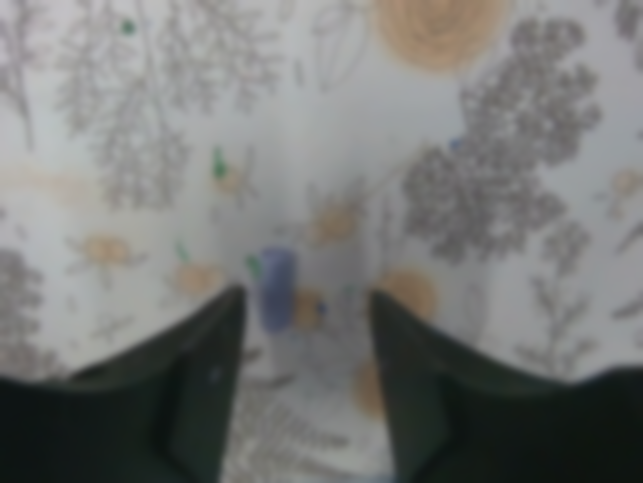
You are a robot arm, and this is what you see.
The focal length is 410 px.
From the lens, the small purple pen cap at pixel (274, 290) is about 6.2 inches away.
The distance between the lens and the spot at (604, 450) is 1.4 inches.
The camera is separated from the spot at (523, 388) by 2.5 inches.
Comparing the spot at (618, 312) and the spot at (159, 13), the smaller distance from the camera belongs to the spot at (159, 13).
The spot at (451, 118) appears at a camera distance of 5.4 inches.
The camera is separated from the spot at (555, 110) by 5.4 inches.
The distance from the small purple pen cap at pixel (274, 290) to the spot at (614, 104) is 5.3 inches.
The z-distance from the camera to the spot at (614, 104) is 5.4 inches.
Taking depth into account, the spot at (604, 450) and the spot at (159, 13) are 5.7 inches apart.
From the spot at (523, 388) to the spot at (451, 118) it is 3.9 inches.
